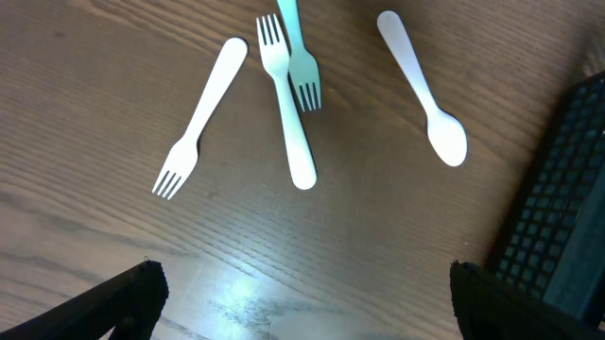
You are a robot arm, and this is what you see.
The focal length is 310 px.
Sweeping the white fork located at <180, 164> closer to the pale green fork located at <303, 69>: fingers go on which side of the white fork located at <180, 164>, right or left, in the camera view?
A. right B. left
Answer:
B
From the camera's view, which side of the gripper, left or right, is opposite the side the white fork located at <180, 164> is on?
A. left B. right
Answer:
B
